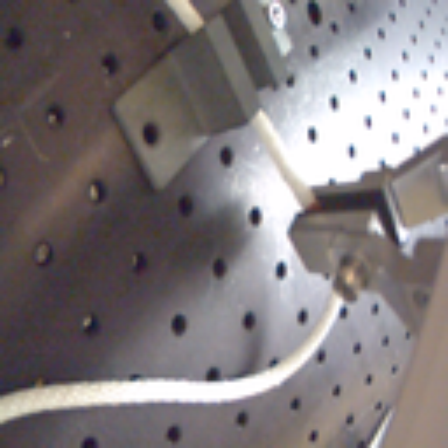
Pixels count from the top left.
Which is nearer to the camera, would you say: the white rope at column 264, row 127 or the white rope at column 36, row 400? white rope at column 36, row 400
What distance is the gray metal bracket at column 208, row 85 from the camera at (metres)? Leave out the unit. 0.126
